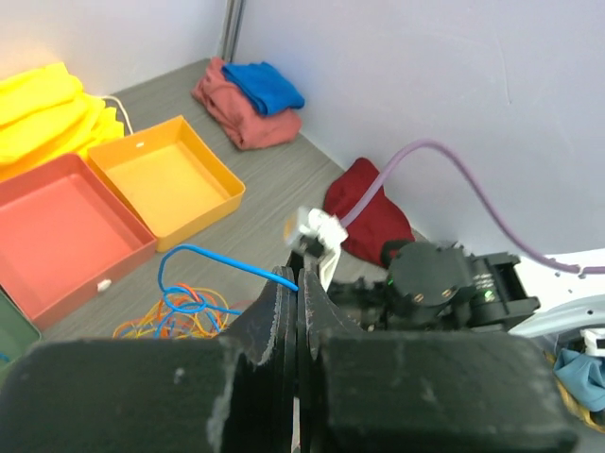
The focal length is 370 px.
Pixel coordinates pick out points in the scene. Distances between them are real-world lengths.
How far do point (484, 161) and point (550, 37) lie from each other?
224 millimetres

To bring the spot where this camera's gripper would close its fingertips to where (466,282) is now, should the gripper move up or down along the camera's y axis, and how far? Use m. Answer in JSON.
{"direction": "down", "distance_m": 0.025}

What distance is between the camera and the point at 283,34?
0.814 metres

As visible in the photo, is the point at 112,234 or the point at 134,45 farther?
the point at 134,45

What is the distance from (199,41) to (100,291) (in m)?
0.618

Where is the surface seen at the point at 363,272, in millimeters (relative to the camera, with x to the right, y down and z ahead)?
(116, 85, 721)

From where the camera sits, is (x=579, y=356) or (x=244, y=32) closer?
(x=579, y=356)

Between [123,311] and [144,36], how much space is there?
0.531 m

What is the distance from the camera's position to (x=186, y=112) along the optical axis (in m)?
0.793

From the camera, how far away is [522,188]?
68.7 cm

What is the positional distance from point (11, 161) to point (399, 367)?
0.637 metres

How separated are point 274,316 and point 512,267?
0.345m

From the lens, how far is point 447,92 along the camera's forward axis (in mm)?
673

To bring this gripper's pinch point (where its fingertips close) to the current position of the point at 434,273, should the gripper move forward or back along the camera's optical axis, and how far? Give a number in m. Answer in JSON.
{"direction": "forward", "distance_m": 0.148}

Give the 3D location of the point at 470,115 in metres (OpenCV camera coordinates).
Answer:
(0.304, -0.206, 0.671)

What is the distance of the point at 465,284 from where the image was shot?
293mm

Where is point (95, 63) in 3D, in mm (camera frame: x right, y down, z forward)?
(-383, -303, 674)

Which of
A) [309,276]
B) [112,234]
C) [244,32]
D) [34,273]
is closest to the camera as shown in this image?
[309,276]

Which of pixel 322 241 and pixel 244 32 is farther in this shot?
pixel 244 32

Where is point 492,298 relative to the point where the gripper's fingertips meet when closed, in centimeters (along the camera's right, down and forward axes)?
(18.0, 4.8, 19.6)

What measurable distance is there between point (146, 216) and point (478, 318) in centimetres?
53.0

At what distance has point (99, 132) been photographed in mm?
637

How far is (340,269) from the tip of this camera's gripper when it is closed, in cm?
56.6

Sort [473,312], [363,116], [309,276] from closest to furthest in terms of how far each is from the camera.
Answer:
[309,276]
[473,312]
[363,116]

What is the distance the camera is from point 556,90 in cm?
57.3

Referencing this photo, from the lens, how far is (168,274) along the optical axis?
59.6 centimetres

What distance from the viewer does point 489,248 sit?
806 millimetres
